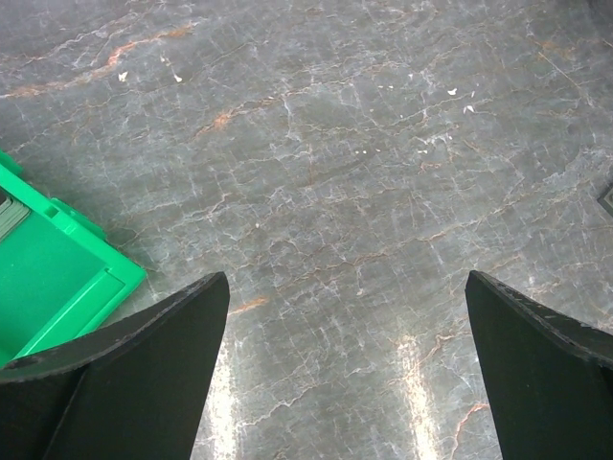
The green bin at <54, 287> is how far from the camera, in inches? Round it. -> 14 in
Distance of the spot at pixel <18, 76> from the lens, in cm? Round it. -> 39 cm
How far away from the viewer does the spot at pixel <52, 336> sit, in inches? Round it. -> 12 in
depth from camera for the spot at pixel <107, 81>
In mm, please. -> 392 mm
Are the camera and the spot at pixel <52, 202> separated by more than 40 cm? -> No
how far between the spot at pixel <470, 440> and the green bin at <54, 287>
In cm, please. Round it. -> 36 cm
